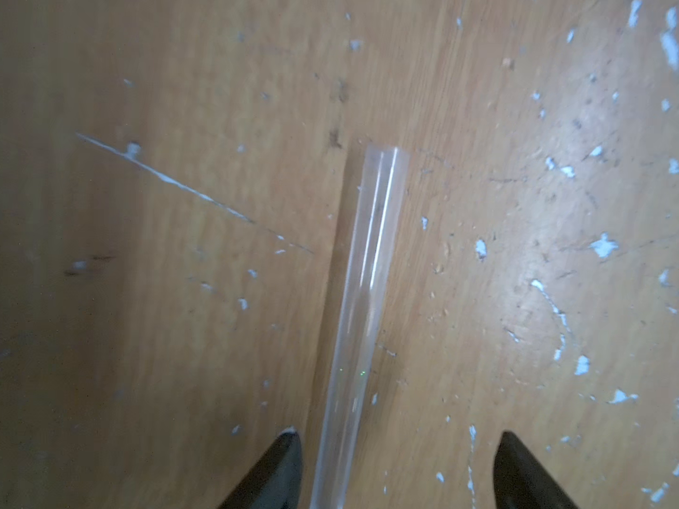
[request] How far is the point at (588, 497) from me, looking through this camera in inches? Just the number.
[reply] 5.2
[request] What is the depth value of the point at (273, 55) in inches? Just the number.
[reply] 4.6
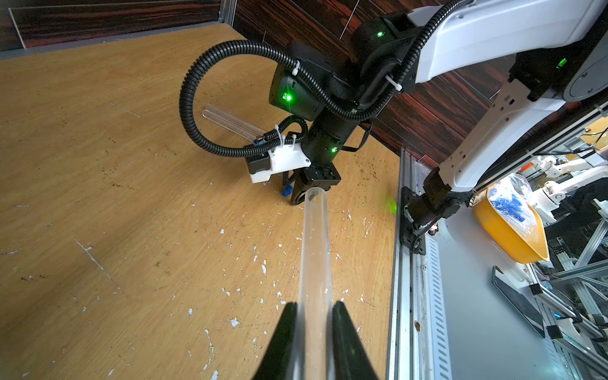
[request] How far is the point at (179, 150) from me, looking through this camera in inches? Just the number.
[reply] 14.1
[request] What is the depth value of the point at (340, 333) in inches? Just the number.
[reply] 2.9
